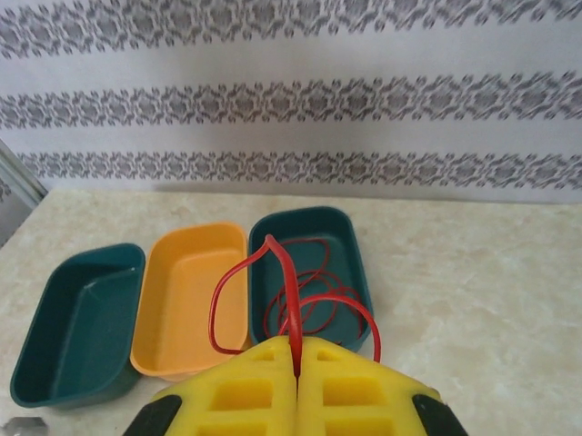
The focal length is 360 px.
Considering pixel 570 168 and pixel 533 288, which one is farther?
pixel 570 168

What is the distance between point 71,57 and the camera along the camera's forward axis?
0.57 metres

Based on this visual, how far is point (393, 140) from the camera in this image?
57.8 cm

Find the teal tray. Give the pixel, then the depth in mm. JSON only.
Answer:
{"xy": [351, 238], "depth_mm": 545}

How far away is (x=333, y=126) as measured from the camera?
1.902 ft

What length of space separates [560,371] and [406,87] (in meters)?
0.42

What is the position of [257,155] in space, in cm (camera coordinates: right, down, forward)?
(-6.1, -12.1, 65.6)

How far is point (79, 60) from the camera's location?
572 mm

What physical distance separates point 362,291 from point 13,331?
0.58 meters

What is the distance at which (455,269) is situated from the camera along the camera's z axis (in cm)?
55.4

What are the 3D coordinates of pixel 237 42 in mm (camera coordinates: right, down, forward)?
(-76, -255, 503)

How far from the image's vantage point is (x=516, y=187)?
598mm

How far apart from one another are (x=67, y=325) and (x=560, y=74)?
80.5 centimetres

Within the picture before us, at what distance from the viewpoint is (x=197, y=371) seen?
444mm

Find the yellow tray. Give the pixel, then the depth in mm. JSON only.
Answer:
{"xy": [187, 291], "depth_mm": 594}

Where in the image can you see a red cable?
[291, 284]

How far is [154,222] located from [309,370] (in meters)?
0.70

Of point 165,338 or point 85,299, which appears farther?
point 85,299

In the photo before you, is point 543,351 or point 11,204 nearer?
point 543,351

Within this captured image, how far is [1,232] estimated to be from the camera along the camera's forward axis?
784 mm
